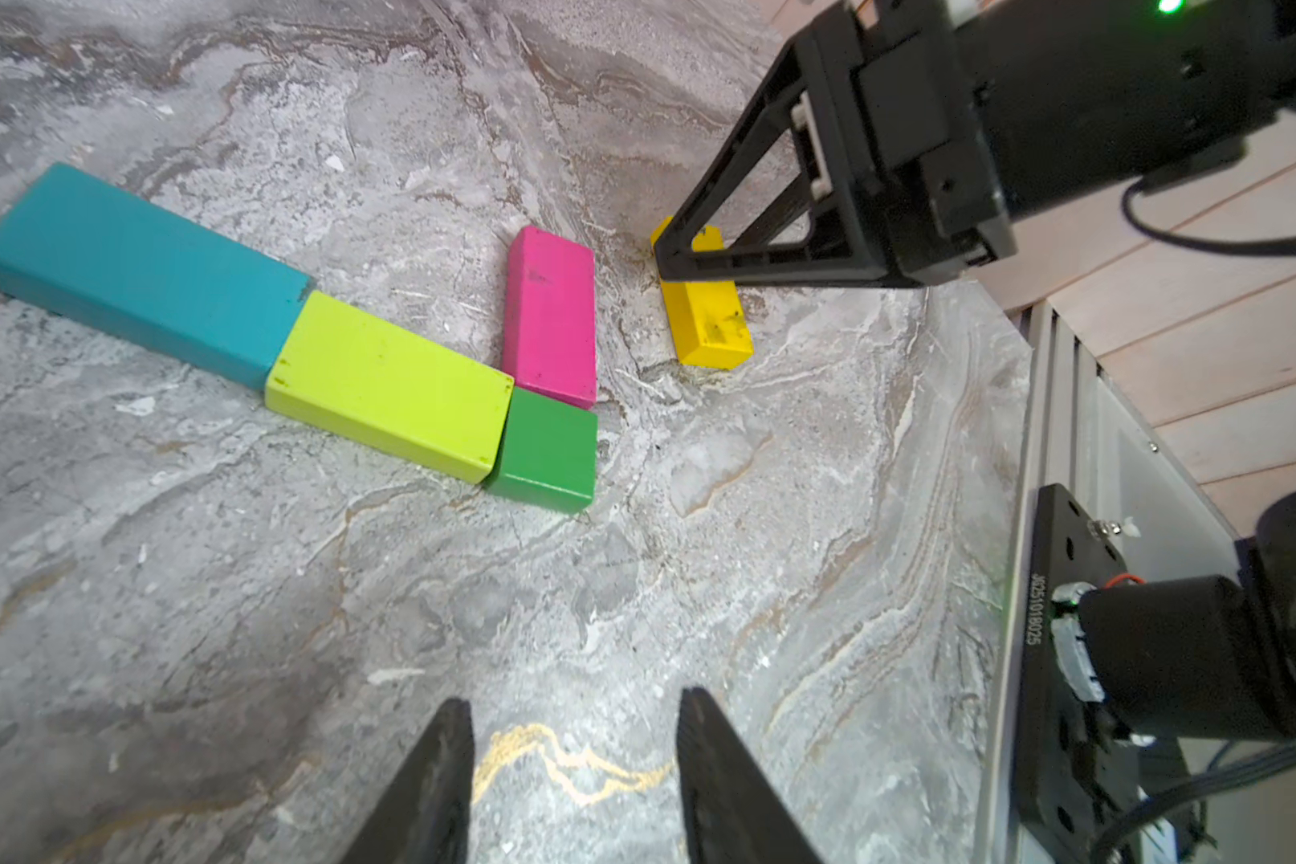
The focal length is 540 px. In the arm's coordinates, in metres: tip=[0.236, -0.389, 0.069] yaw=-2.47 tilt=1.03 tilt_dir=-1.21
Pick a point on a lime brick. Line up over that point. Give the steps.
Lime brick: pixel (391, 386)
Where the gripper would land: (479, 714)
Offset right in the image ~ -0.036 m
Offset up in the image ~ 0.072 m
Image right, in the arm's axes = (cos(yaw), sin(yaw)) = (cos(-2.47), sin(-2.47)) = (-0.783, -0.622)
Image up, in the arm's axes = (-sin(yaw), cos(yaw)) = (0.622, -0.783)
Move = offset right * image right + offset up * image up = -0.036 * (-0.783, -0.622) + 0.072 * (0.622, -0.783) = (0.073, -0.034) m
New position = tip + move = (0.236, -0.389) + (0.073, -0.034) = (0.309, -0.423) m
Distance to move = sqrt(0.073**2 + (-0.034)**2) = 0.081 m
Already lined up (within 0.02 m)? 0.081 >= 0.02, so no
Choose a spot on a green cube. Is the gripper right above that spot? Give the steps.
Green cube: pixel (544, 450)
Where the gripper would land: (479, 714)
Offset right in the image ~ 0.008 m
Offset up in the image ~ 0.064 m
Image right, in the arm's axes = (cos(yaw), sin(yaw)) = (cos(-2.47), sin(-2.47)) = (-0.783, -0.622)
Image up, in the arm's axes = (-sin(yaw), cos(yaw)) = (0.622, -0.783)
Move = offset right * image right + offset up * image up = 0.008 * (-0.783, -0.622) + 0.064 * (0.622, -0.783) = (0.034, -0.055) m
New position = tip + move = (0.236, -0.389) + (0.034, -0.055) = (0.270, -0.444) m
Distance to move = sqrt(0.034**2 + (-0.055)**2) = 0.065 m
Lined up (within 0.02 m)? 0.065 >= 0.02, so no
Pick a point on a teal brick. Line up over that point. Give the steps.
Teal brick: pixel (142, 274)
Where the gripper would land: (479, 714)
Offset right in the image ~ -0.094 m
Offset up in the image ~ 0.085 m
Image right, in the arm's axes = (cos(yaw), sin(yaw)) = (cos(-2.47), sin(-2.47)) = (-0.783, -0.622)
Image up, in the arm's axes = (-sin(yaw), cos(yaw)) = (0.622, -0.783)
Move = offset right * image right + offset up * image up = -0.094 * (-0.783, -0.622) + 0.085 * (0.622, -0.783) = (0.126, -0.008) m
New position = tip + move = (0.236, -0.389) + (0.126, -0.008) = (0.362, -0.397) m
Distance to move = sqrt(0.126**2 + (-0.008)**2) = 0.126 m
Already lined up (within 0.02 m)? 0.126 >= 0.02, so no
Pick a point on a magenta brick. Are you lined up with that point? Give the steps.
Magenta brick: pixel (552, 314)
Where the gripper would land: (479, 714)
Offset right in the image ~ 0.010 m
Offset up in the image ~ 0.109 m
Image right, in the arm's axes = (cos(yaw), sin(yaw)) = (cos(-2.47), sin(-2.47)) = (-0.783, -0.622)
Image up, in the arm's axes = (-sin(yaw), cos(yaw)) = (0.622, -0.783)
Move = offset right * image right + offset up * image up = 0.010 * (-0.783, -0.622) + 0.109 * (0.622, -0.783) = (0.060, -0.092) m
New position = tip + move = (0.236, -0.389) + (0.060, -0.092) = (0.296, -0.481) m
Distance to move = sqrt(0.060**2 + (-0.092)**2) = 0.110 m
Lined up (within 0.02 m)? 0.110 >= 0.02, so no
